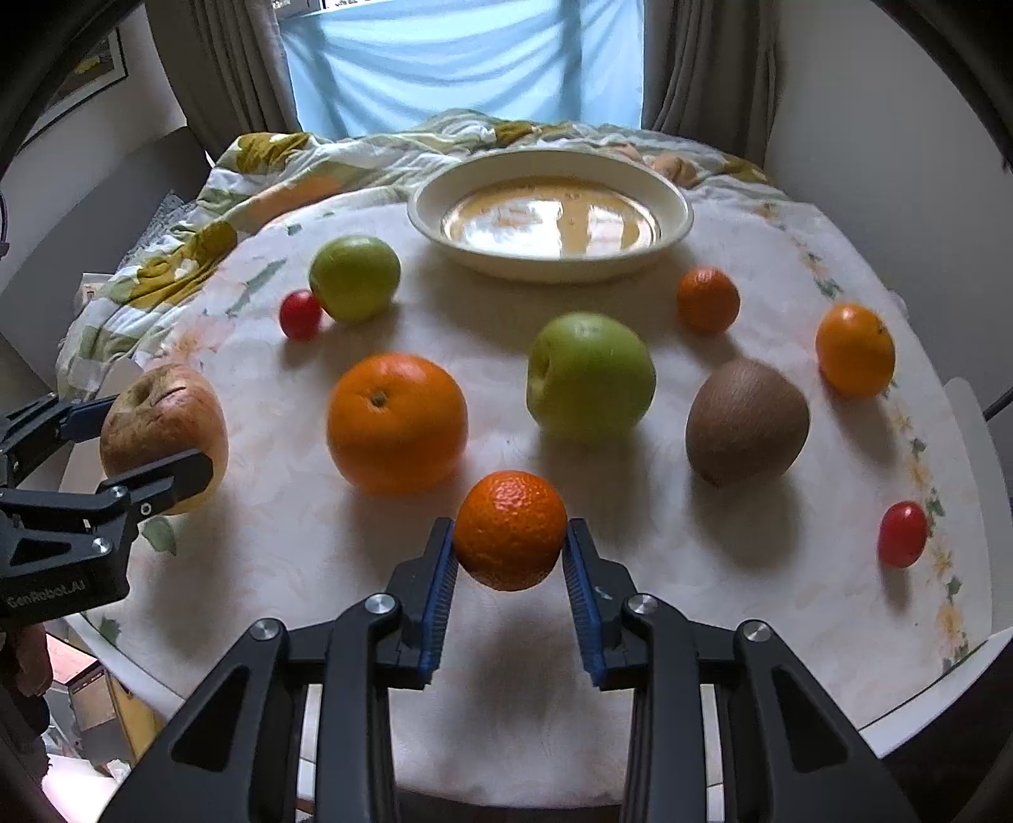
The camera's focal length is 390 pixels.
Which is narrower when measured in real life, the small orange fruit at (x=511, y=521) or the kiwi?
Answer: the small orange fruit
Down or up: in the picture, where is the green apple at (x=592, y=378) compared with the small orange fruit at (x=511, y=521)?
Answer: up
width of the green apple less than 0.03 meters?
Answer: no
